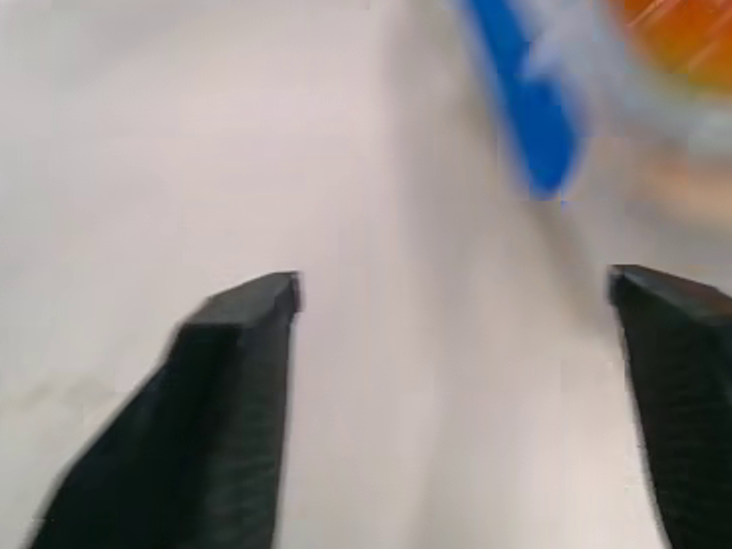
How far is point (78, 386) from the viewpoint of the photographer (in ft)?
0.664

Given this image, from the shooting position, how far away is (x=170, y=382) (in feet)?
0.235

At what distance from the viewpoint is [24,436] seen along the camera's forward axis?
0.637ft

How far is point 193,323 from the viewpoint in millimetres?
78

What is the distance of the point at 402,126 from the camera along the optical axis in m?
0.262

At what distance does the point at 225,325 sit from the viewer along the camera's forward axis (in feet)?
0.254

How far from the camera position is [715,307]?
78mm

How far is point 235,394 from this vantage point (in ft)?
0.235

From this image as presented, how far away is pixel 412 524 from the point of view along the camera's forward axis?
0.178 m

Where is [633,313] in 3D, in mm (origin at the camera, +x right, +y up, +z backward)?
(33, -5, -94)
